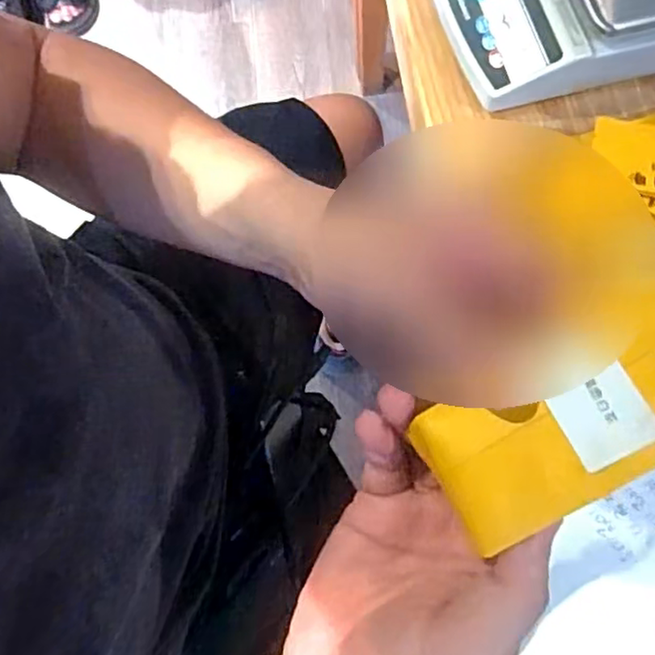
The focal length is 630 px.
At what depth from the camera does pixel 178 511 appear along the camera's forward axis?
0.409 metres

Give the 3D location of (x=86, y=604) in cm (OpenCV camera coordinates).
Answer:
(-10.5, 11.6, 31.3)

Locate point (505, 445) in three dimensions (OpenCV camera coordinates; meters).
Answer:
(0.067, 0.040, 0.241)

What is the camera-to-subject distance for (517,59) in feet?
1.422

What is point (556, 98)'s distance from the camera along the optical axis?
0.465 metres

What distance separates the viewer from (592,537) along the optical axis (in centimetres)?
42.3

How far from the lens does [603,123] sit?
41.2cm

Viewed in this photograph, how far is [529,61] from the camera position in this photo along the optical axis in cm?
43.0

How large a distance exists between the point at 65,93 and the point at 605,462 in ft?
1.071

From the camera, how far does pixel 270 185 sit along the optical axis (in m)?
0.289

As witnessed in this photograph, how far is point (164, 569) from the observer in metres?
0.389

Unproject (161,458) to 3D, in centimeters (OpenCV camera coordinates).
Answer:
(-9.9, 7.3, 40.7)

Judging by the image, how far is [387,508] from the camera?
292 mm

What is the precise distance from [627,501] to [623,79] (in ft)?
1.018

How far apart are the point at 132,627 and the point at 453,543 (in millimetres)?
174
